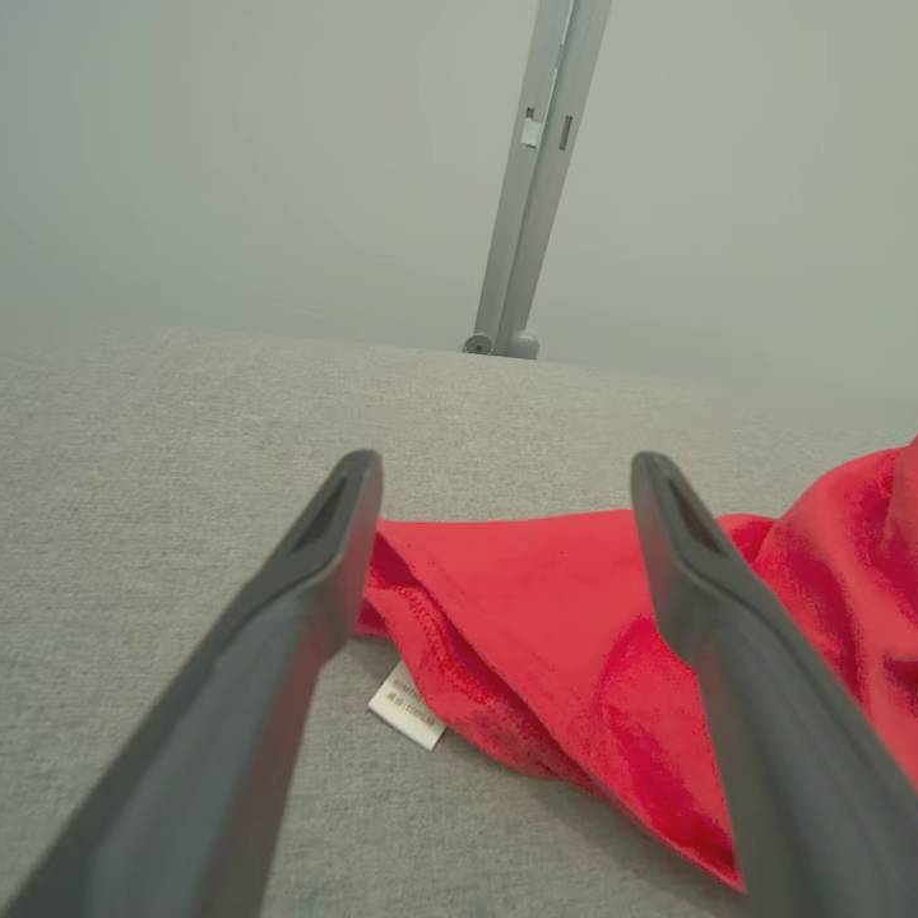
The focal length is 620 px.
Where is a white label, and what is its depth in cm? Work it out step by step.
Pixel: (407, 704)
Opposite edges: (383, 684), (443, 728)
Size in the image = sqrt((443 - 383)^2 + (728 - 684)^2) = 74 px
Physical size: about 2.5 cm
Distance = focal length * physical size / size in the image = 620 * 2.5 / 74 = 20.9 cm
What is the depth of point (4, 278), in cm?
58.8
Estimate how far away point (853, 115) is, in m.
0.675
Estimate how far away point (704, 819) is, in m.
0.176
